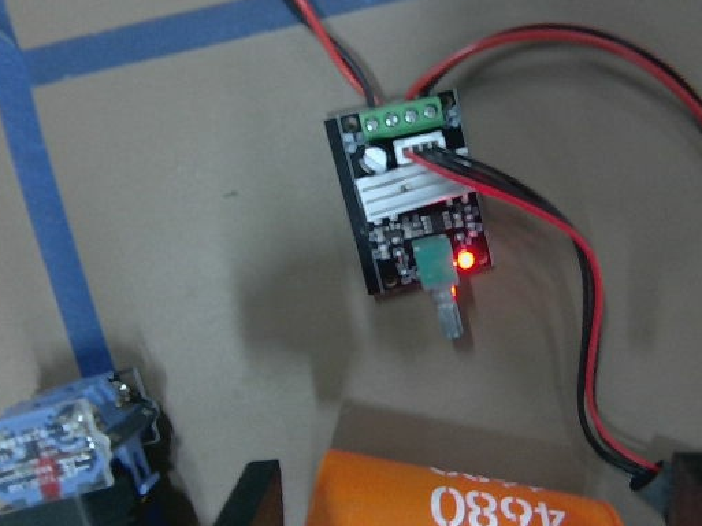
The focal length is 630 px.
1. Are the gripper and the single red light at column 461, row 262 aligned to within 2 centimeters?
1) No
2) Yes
1
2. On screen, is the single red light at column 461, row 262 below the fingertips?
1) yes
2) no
2
